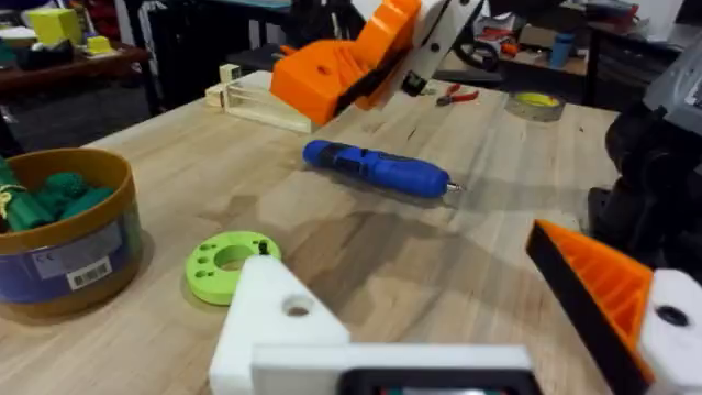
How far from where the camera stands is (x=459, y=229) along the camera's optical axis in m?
0.47

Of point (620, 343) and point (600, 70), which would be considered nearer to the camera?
point (620, 343)

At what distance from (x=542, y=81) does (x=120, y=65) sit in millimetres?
1753

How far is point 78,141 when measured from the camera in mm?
2465

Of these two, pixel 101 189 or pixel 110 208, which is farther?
pixel 101 189

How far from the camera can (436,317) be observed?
360mm

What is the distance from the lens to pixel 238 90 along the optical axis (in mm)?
725

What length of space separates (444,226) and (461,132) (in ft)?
0.96

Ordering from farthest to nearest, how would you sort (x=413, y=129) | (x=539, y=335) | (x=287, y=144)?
(x=413, y=129), (x=287, y=144), (x=539, y=335)

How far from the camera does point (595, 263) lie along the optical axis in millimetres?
130

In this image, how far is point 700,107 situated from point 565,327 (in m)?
0.21

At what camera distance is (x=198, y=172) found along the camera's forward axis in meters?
0.55

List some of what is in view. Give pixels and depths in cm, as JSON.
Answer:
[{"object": "tape roll", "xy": [536, 103], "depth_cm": 77.4}]

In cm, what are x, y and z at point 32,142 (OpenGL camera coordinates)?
(-194.6, 33.6, -242.8)

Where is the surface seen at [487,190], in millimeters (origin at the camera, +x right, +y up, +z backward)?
(187, 9, -551)

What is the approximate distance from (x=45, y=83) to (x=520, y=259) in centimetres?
142.0

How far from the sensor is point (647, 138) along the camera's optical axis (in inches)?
14.23

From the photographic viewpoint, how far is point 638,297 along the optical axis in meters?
0.11
